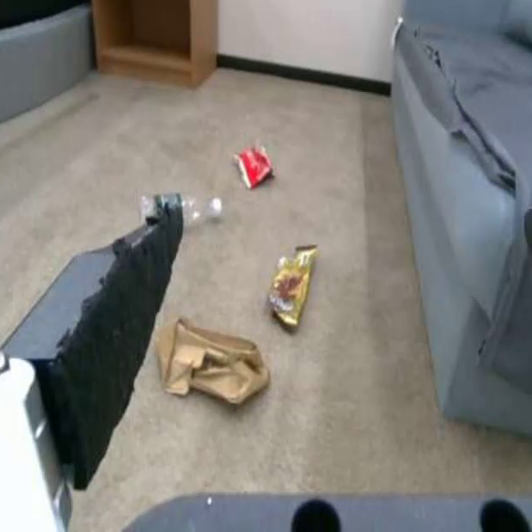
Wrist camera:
- What's the depth of the yellow-brown wrapper seen at 292,284 in this frame? No need to be exact. Tell me briefly.
- The depth is 84 cm.
- Quick check: how far is the yellow-brown wrapper seen at 292,284 from the red wrapper seen at 254,165? No need to be exact. Tell me briefly.
- ~43 cm
- Quick one: depth of the crumpled brown paper bag? No need to be exact. Tell me briefly.
- 64 cm, roughly.
- What distance separates the red wrapper seen at 254,165 from the camera? No need to be exact. Tell me briefly.
- 119 cm from the camera.
- Before I go further, how long is the crumpled brown paper bag? No need to be exact. Tell me briefly.
- About 18 cm, I think.
